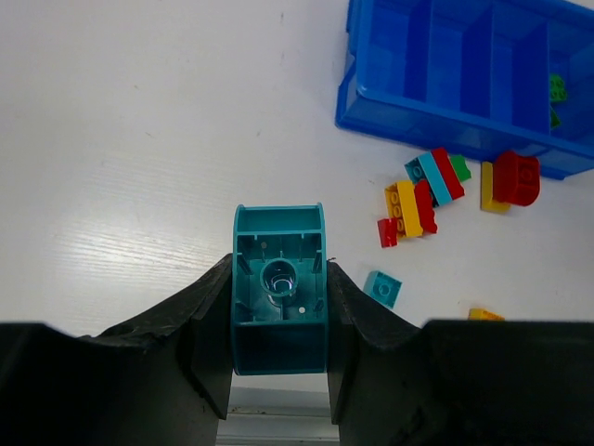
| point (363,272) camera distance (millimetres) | 411 |
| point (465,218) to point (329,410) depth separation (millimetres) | 71 |
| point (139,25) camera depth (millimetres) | 404 |
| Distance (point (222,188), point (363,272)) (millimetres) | 182 |
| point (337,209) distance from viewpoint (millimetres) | 417 |
